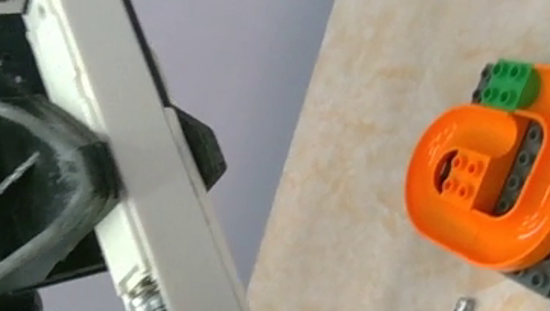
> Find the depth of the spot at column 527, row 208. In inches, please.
It's roughly 15.3 in from the lens.
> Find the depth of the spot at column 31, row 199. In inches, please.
It's roughly 7.4 in from the lens.
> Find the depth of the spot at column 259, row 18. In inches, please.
It's roughly 29.8 in from the lens.
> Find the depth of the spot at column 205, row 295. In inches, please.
It's roughly 6.1 in from the lens.
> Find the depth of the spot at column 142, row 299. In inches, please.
It's roughly 6.4 in from the lens.
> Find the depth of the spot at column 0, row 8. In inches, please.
It's roughly 10.5 in from the lens.
